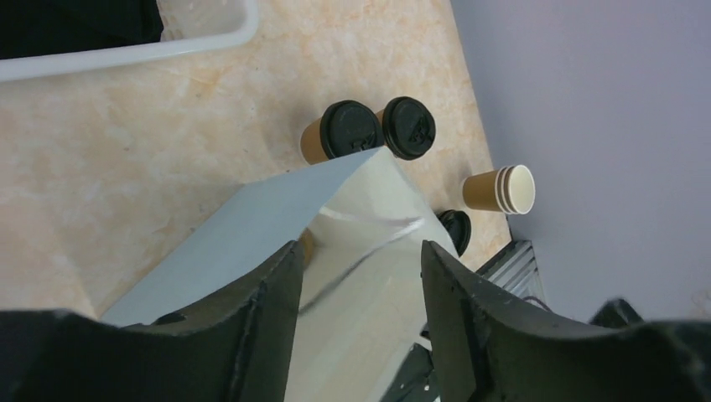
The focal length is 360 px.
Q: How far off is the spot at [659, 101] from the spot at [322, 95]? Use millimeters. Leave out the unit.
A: 567
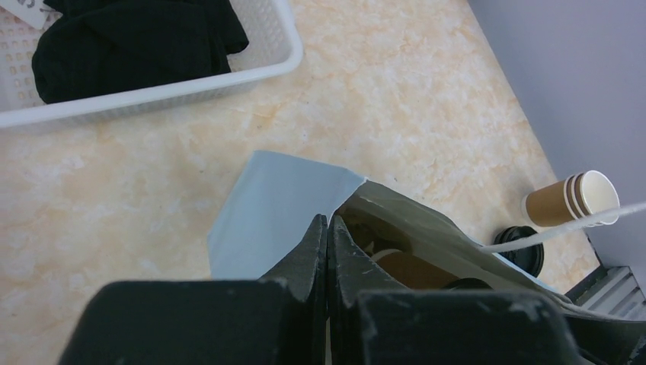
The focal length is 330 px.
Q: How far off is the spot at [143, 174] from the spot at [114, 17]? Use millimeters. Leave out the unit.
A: 169
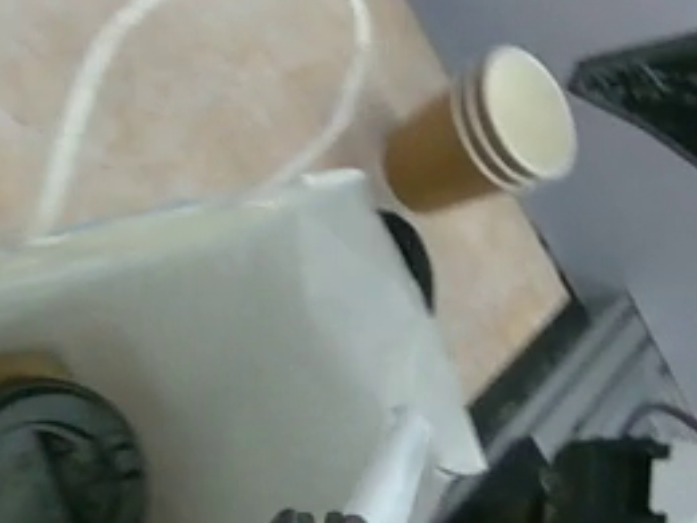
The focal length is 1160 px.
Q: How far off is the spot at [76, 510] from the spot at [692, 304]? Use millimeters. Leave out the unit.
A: 660
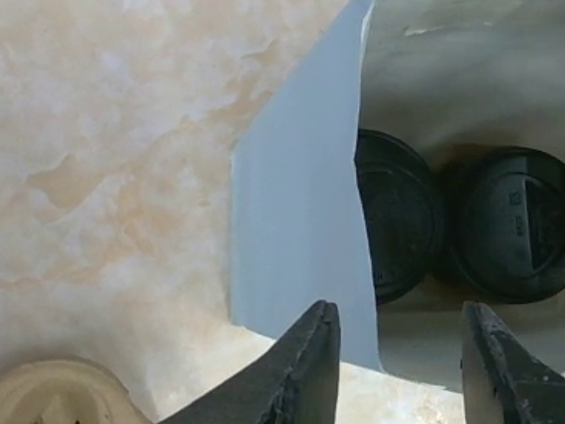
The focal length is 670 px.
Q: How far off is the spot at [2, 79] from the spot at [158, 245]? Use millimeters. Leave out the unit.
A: 130
